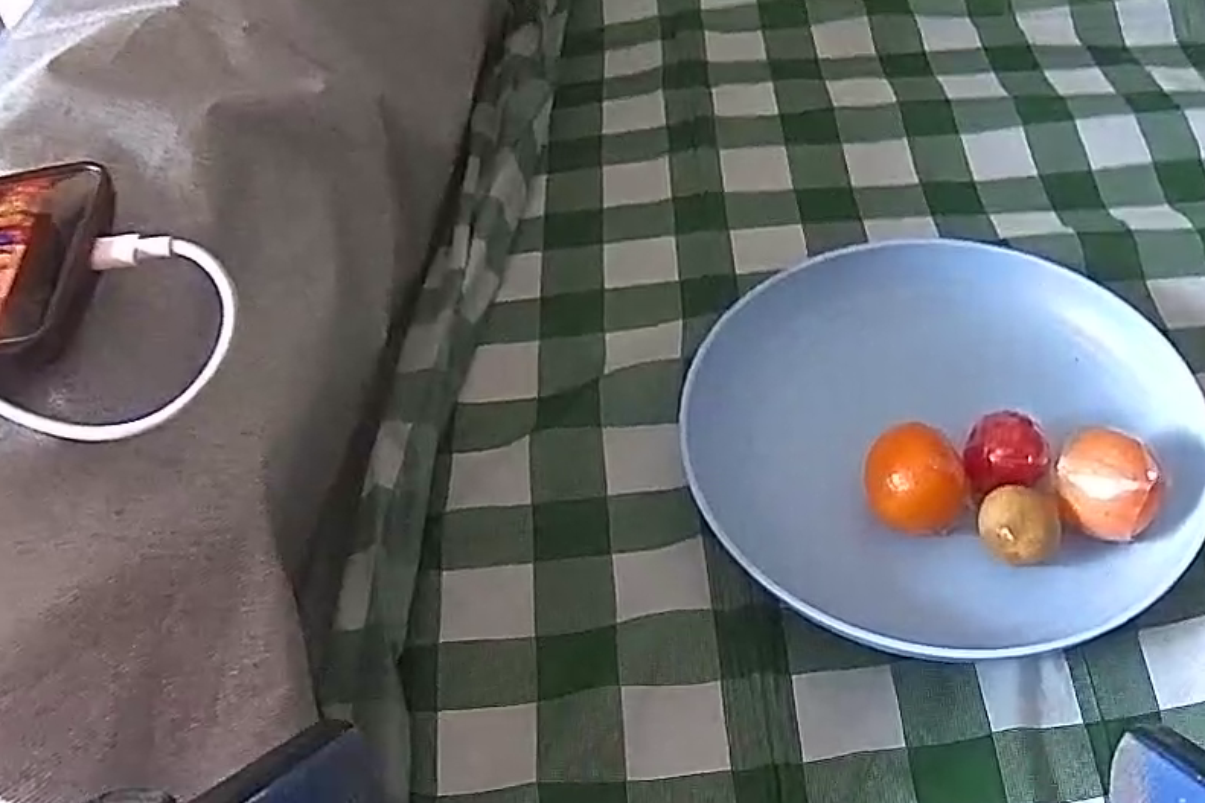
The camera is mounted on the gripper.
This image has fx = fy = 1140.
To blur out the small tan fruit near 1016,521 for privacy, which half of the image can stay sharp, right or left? Left.
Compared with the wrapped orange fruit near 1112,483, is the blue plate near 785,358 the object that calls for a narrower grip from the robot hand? No.
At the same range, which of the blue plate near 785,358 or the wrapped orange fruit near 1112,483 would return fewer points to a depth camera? The wrapped orange fruit.
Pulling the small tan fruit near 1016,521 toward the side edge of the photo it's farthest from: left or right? Left.
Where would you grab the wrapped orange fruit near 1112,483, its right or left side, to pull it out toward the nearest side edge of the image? Right.
